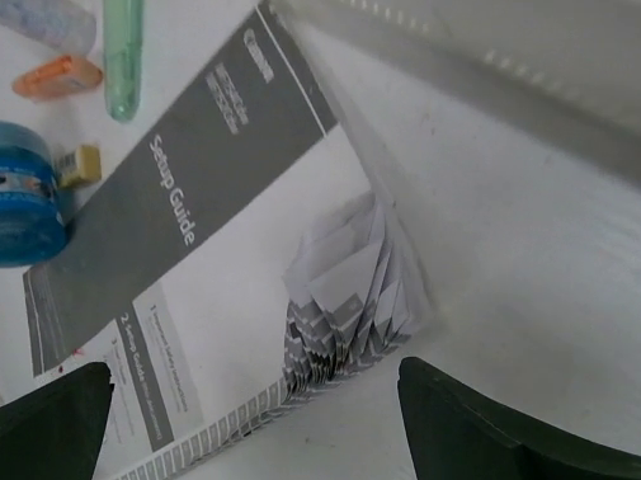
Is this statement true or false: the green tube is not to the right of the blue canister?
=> false
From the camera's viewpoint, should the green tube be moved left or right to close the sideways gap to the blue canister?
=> left
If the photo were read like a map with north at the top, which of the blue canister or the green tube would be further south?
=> the blue canister
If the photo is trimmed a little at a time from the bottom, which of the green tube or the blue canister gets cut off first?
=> the blue canister
